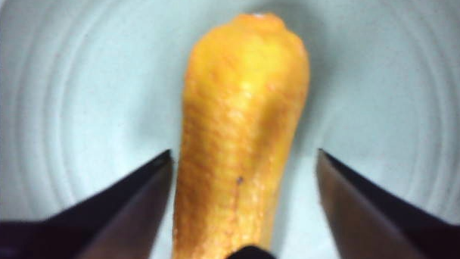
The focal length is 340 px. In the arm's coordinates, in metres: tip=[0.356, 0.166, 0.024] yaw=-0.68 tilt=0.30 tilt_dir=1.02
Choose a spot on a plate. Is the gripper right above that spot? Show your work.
Plate: pixel (73, 63)
Spot straight below the gripper: (244, 158)
Offset right in the image ≈ -0.069 m
Offset up in the image ≈ 0.036 m
Image right, in the arm's axes = (cos(yaw), sin(yaw)) = (cos(-0.68), sin(-0.68)) = (0.778, -0.629)
Image up, in the arm's axes = (-sin(yaw), cos(yaw)) = (0.629, 0.778)
Move = offset right * image right + offset up * image up = -0.069 * (0.778, -0.629) + 0.036 * (0.629, 0.778) = (-0.031, 0.071) m
Target = tip + move = (0.356, 0.166) + (-0.031, 0.071) = (0.325, 0.237) m
Distance to move = sqrt((-0.031)^2 + 0.071^2) = 0.077 m
Lined up (within 0.02 m)? 0.077 >= 0.02, so no
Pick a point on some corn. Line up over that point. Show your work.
Corn: pixel (243, 147)
Spot straight below the gripper: (244, 158)
Offset right in the image ≈ 0.000 m
Offset up in the image ≈ 0.011 m
Image right, in the arm's axes = (cos(yaw), sin(yaw)) = (cos(-0.68), sin(-0.68)) = (0.778, -0.629)
Image up, in the arm's axes = (-sin(yaw), cos(yaw)) = (0.629, 0.778)
Move = offset right * image right + offset up * image up = 0.000 * (0.778, -0.629) + 0.011 * (0.629, 0.778) = (0.007, 0.009) m
Target = tip + move = (0.356, 0.166) + (0.007, 0.009) = (0.363, 0.175) m
Distance to move = sqrt(0.007^2 + 0.009^2) = 0.011 m
Lined up to begin with (within 0.02 m)? 0.011 < 0.02, so yes
